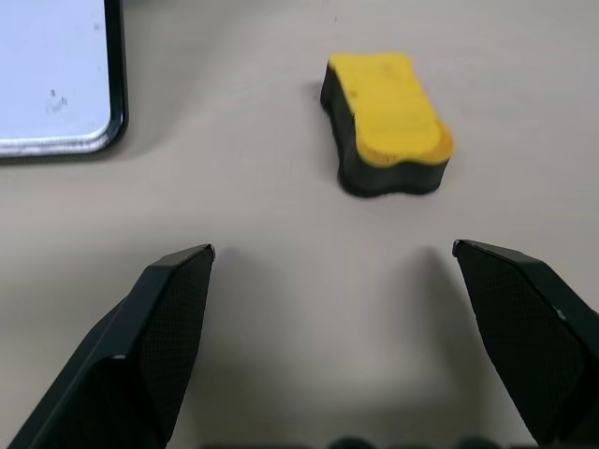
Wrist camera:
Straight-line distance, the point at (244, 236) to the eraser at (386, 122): 56 mm.
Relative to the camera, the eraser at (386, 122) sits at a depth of 114 mm.
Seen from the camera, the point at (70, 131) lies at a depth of 120 mm.
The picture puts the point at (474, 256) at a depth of 93 mm.
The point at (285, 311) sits 101 mm from the camera.
